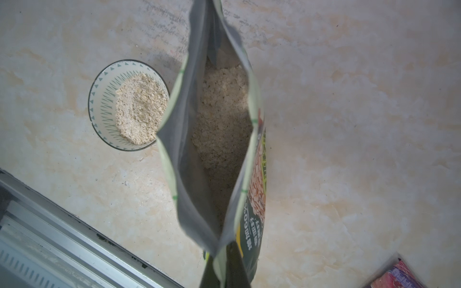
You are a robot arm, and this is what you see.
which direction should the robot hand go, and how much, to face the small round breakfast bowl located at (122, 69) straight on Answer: 6 inches left; 3 inches up
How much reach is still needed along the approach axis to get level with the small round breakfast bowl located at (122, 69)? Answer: approx. 7 inches
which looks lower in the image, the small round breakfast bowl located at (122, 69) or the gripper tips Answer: the gripper tips
